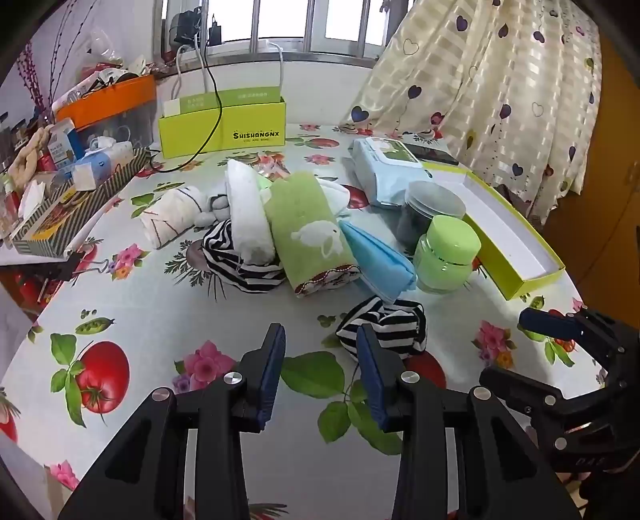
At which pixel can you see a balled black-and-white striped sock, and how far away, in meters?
(383,324), 0.156 meters

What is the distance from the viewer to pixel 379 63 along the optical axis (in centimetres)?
46.6

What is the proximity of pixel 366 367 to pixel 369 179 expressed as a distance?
261mm

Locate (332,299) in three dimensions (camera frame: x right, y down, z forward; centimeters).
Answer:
(1.2, 2.6, 20.7)

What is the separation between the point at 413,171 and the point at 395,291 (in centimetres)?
18.6

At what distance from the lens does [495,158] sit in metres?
0.665

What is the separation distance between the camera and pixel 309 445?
0.125m

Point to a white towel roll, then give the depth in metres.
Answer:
(250, 216), 0.197 metres

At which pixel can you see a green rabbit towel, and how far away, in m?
(312,236), 0.197 m

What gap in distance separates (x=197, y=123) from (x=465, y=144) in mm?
765

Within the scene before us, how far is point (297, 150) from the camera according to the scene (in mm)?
451

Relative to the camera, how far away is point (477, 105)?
1.705ft

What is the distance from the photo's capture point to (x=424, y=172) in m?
0.286

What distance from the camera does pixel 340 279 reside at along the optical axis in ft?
0.667

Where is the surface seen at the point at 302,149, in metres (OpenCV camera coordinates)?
(-0.032, -0.240, 0.457)

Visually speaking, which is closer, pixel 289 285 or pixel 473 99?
pixel 289 285

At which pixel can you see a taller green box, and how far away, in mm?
[224,128], 413 mm

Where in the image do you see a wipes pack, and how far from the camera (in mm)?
[383,168], 279 mm

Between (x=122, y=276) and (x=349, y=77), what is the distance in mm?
670

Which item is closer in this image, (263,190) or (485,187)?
(263,190)

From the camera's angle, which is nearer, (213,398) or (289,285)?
(213,398)

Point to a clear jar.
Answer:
(432, 208)

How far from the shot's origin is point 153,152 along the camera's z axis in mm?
461
